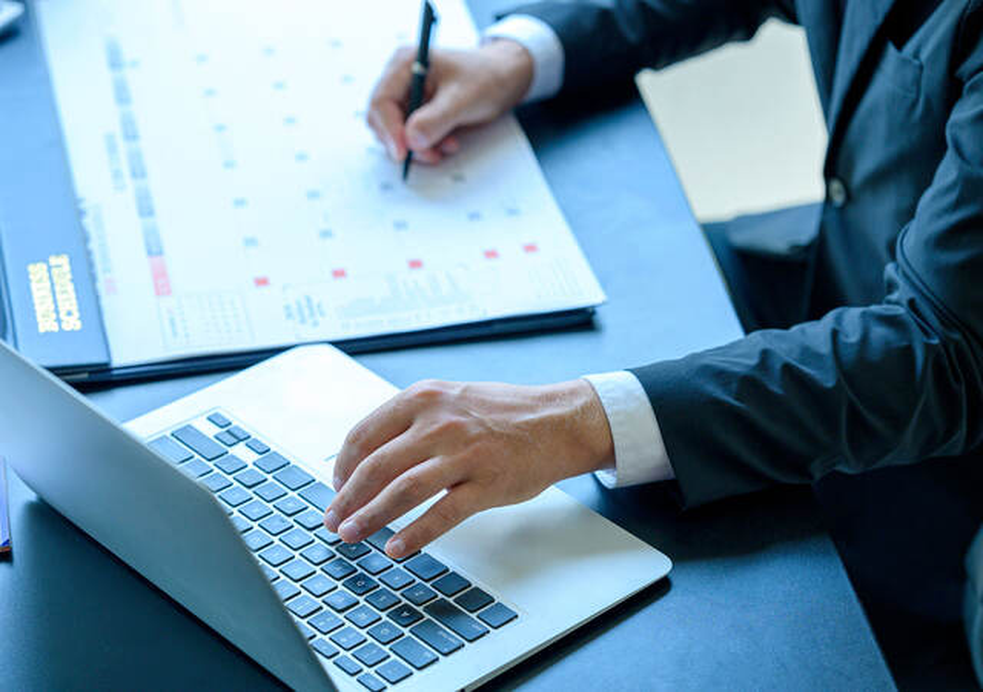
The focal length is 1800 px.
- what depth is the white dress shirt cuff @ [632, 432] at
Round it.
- roughly 1.2 m
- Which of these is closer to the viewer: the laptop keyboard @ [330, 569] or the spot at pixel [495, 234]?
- the laptop keyboard @ [330, 569]
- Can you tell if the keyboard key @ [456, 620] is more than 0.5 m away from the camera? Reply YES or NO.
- YES
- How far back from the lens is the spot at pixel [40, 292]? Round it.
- roughly 1.4 m
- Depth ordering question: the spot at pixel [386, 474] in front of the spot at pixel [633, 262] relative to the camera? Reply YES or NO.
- YES
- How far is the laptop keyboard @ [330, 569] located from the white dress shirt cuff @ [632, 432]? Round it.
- roughly 0.2 m
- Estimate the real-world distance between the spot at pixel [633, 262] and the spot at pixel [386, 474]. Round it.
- roughly 0.4 m
